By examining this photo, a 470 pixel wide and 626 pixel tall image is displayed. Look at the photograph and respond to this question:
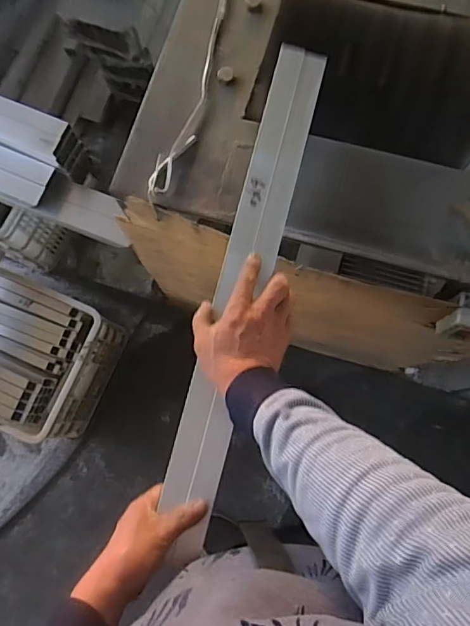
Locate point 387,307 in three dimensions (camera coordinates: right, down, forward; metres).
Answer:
(0.235, -0.008, 0.741)

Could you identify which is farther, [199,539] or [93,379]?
[93,379]

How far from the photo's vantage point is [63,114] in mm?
1414

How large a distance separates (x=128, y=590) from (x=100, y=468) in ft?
2.979

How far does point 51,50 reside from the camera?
1.350m

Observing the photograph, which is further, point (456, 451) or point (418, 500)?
point (456, 451)

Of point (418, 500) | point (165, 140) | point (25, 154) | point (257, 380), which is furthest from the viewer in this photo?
point (25, 154)

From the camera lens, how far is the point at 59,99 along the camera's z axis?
139.8 cm

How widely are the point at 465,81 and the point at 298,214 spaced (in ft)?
0.896

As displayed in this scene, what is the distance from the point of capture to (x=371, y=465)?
14.95 inches

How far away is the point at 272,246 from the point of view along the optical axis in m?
0.578

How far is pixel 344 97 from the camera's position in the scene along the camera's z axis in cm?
66.6

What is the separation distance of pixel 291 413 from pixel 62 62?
4.377 ft

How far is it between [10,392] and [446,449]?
1.080m

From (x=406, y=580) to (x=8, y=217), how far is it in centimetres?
115.6

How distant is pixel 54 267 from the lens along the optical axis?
1417 millimetres

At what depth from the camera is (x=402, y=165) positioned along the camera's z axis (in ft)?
2.097

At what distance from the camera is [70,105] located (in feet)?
4.607

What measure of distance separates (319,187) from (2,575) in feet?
4.313

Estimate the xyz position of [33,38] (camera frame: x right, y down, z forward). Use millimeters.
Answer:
(-569, -776, 1353)

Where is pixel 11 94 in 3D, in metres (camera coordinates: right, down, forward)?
(-0.637, -0.622, 1.366)

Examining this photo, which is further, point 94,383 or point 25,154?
point 94,383

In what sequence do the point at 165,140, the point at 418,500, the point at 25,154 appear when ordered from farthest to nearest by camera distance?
1. the point at 25,154
2. the point at 165,140
3. the point at 418,500
